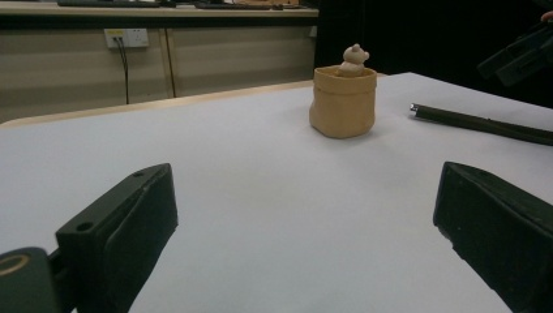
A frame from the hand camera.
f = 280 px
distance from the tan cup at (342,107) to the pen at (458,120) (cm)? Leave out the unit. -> 19.1
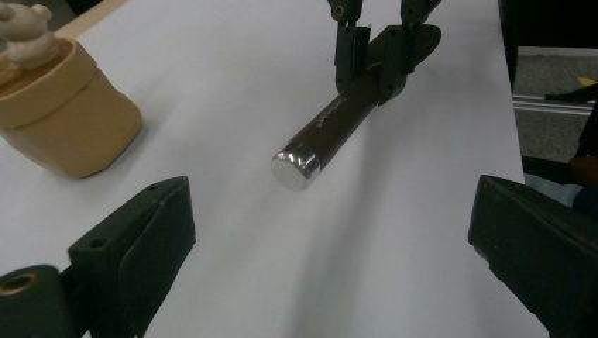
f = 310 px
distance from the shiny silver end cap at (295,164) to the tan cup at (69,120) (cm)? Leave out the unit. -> 17.5
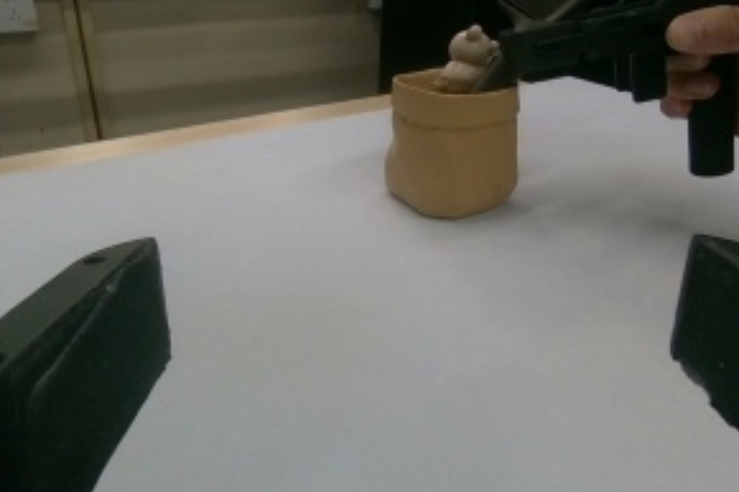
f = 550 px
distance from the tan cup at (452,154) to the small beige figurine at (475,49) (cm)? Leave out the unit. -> 7.4
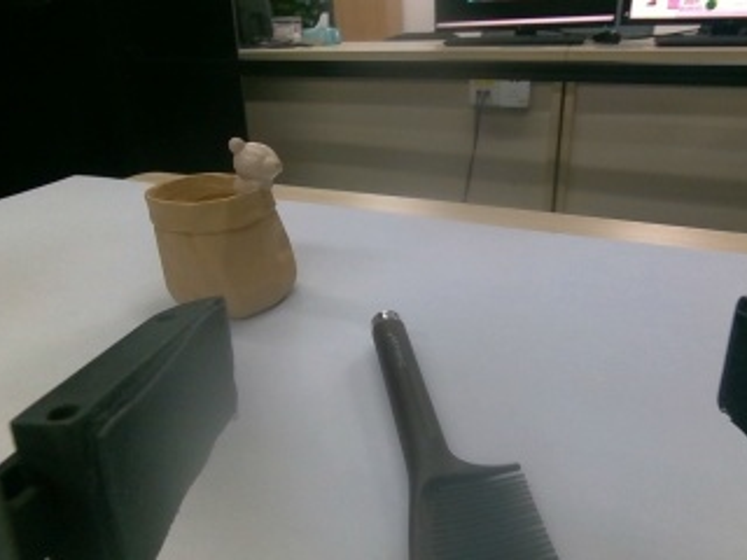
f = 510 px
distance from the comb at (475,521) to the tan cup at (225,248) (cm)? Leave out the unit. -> 21.0
